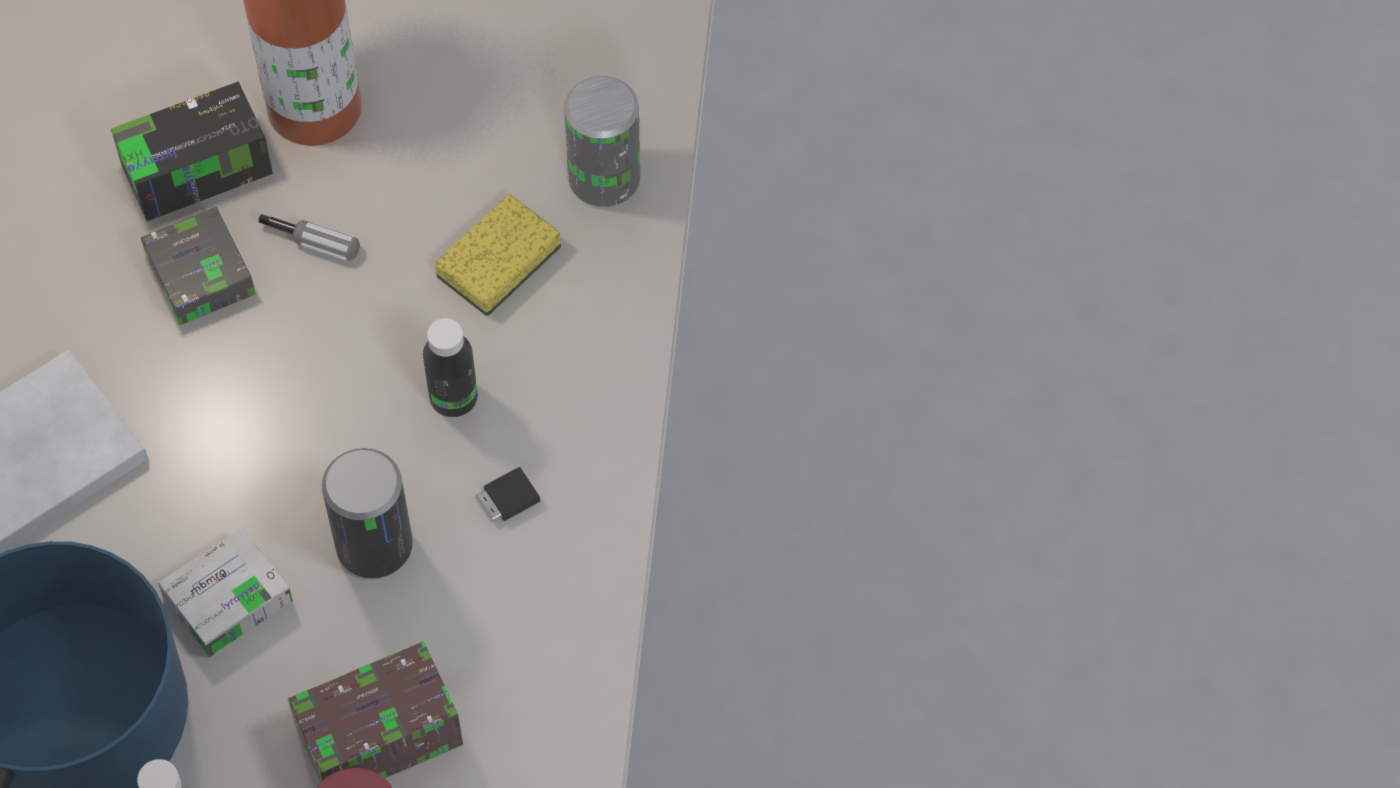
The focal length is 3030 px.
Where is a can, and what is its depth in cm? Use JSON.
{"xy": [602, 141], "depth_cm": 265.9}
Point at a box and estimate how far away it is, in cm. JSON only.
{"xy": [192, 151], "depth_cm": 271.1}
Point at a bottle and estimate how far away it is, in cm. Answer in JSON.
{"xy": [449, 369], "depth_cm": 258.4}
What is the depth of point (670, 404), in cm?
367.3
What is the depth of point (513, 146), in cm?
279.1
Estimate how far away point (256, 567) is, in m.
2.55
